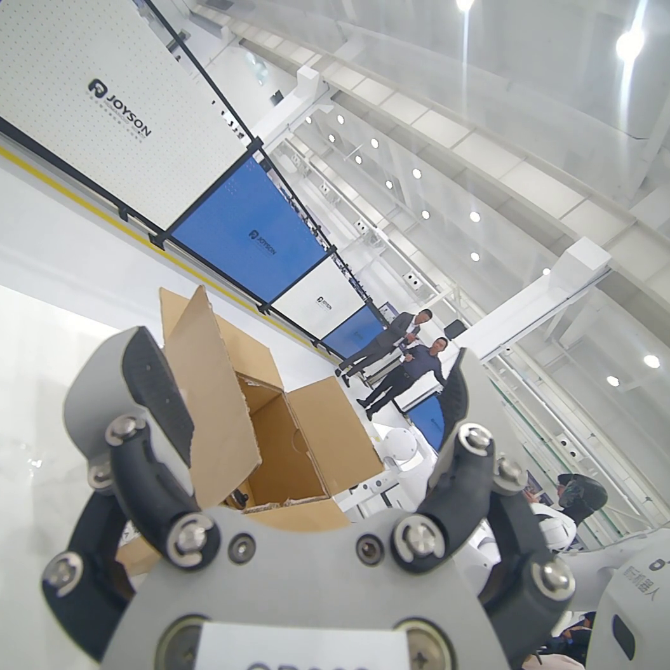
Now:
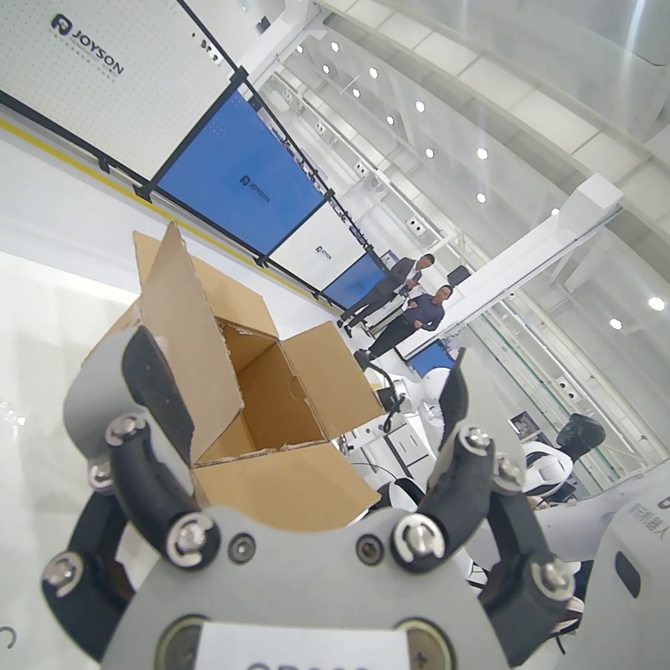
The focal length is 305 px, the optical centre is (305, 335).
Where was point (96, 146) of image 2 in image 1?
[118, 197]
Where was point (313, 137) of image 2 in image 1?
[317, 196]
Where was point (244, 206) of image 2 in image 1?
[251, 257]
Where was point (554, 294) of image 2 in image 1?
[549, 350]
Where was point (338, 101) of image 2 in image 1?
[342, 166]
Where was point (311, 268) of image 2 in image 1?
[312, 317]
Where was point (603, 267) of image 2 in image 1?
[596, 325]
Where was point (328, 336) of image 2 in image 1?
[331, 390]
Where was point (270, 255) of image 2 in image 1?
[273, 303]
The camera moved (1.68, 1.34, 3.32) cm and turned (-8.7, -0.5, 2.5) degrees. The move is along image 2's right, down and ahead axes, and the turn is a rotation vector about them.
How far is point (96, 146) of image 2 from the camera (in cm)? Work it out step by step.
Same point in image 1: (118, 197)
Lens distortion: too large to triangulate
Depth ≈ 199.0 cm
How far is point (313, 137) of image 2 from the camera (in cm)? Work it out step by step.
Same point in image 1: (317, 196)
Lens distortion: small
With the camera's turn undone = (317, 196) rotated by (8.7, 0.5, -2.5) degrees = (313, 135)
Shift in y = 135 − 137 = -2 px, too small to triangulate
Depth ≈ 669.1 cm
